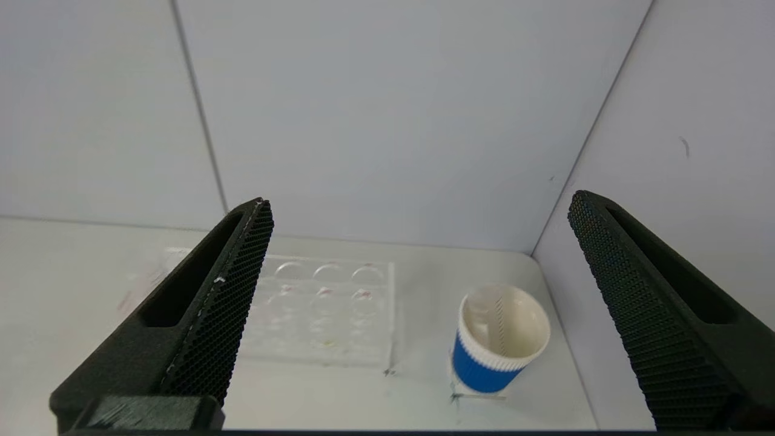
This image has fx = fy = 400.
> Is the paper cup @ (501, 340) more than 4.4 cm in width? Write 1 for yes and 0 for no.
1
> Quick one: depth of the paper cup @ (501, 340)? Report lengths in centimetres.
It's 34.4 cm away.
